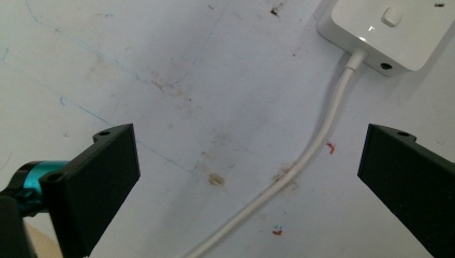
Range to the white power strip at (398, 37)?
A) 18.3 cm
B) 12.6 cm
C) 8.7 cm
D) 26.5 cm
A
